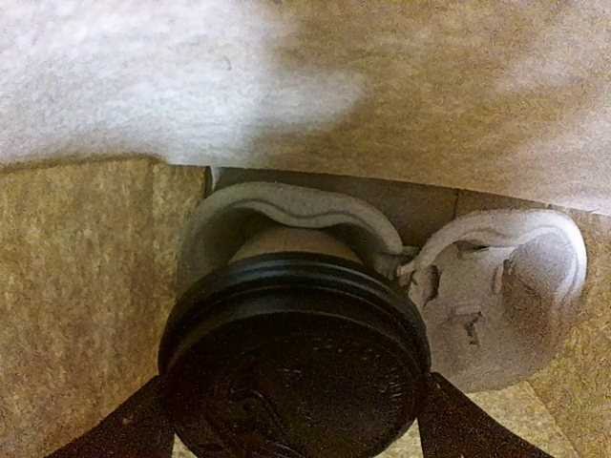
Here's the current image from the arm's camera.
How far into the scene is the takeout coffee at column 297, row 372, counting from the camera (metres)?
Roughly 0.079 m

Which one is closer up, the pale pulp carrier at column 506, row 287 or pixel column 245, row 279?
Pixel column 245, row 279

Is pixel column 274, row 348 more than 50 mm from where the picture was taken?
Yes

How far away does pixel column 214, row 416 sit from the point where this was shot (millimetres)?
Roughly 82 mm

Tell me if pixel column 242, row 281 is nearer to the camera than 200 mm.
Yes

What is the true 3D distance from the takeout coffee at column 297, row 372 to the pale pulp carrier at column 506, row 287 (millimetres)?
Roughly 158 mm

